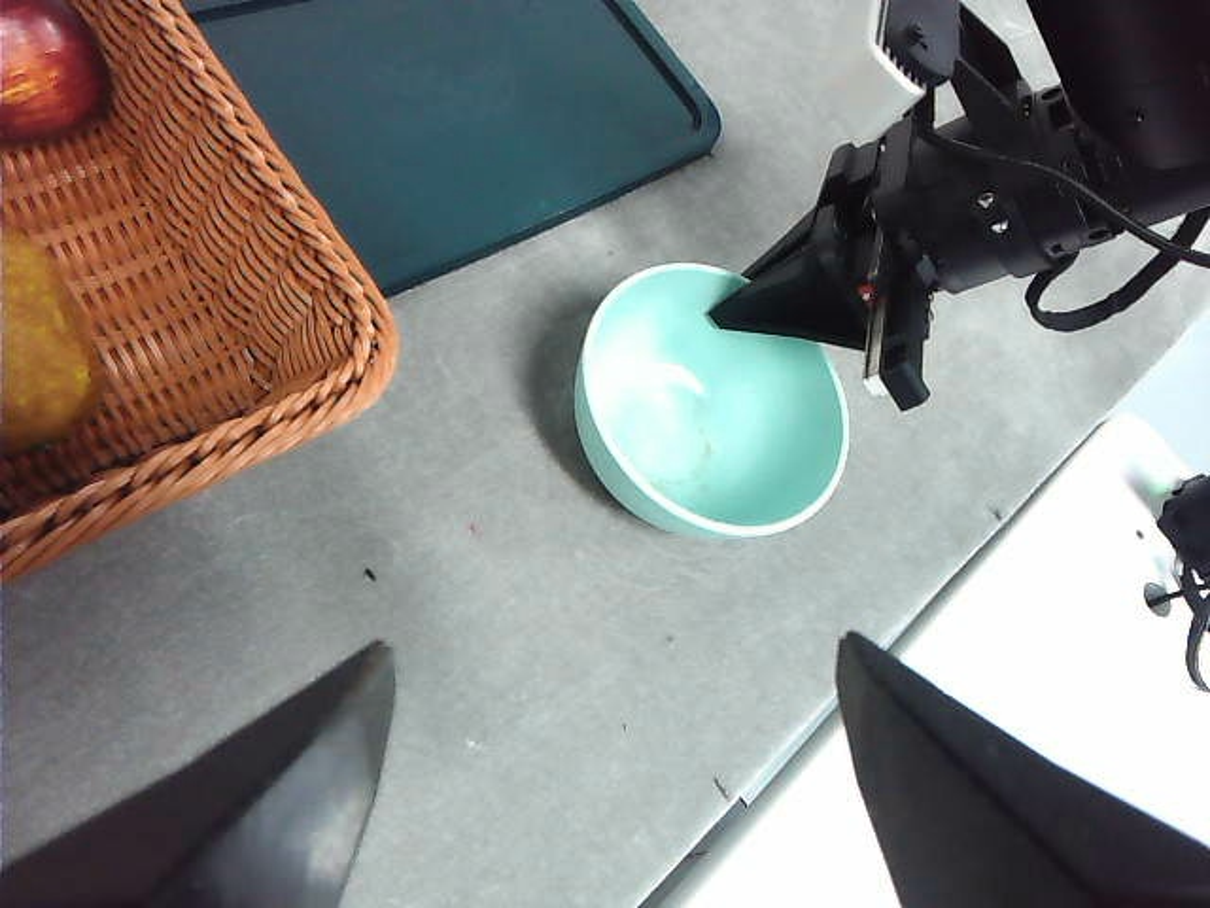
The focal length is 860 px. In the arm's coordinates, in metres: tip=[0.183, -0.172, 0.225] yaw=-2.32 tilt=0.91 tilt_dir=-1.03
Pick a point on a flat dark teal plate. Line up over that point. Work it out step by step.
Flat dark teal plate: at (475, 114)
Going straight down, the gripper lands at: (424, 820)
Error right in the image ≈ -0.013 m (measured in the arm's xy plane; from this camera angle, the point appears right of the landing spot)
Error up in the image ≈ 0.315 m
Image right, in the arm's axes = (cos(yaw), sin(yaw)) = (cos(-2.32), sin(-2.32)) = (-0.681, -0.732)
Image up, in the arm's axes = (-sin(yaw), cos(yaw)) = (0.732, -0.681)
Move = error right · image right + error up · image up = -0.013 · (-0.681, -0.732) + 0.315 · (0.732, -0.681) = (0.239, -0.205) m
Target = tip + move = (0.183, -0.172) + (0.239, -0.205) = (0.422, -0.377) m
Length of the move = √(0.239² + (-0.205)²) = 0.315 m
Lined up already (within 0.02 m)? 0.315 ≥ 0.02, so no
